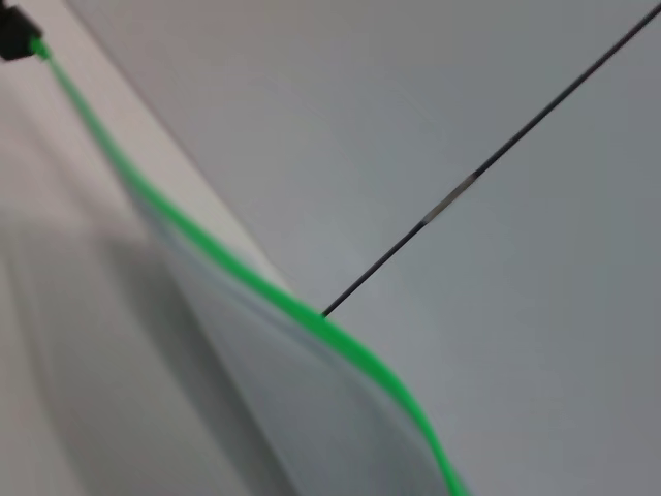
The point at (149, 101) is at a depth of 491 millimeters.
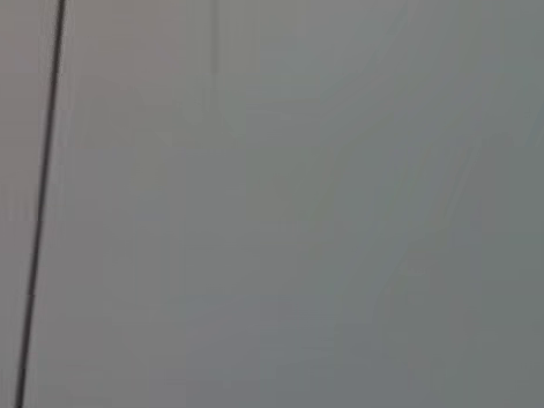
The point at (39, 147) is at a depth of 382 millimeters.
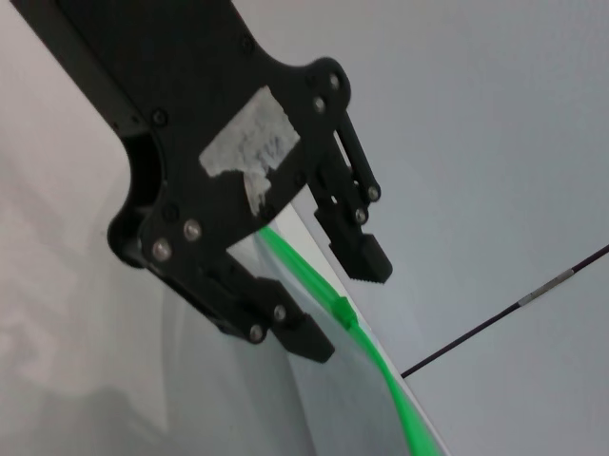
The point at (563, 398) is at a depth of 408 millimeters.
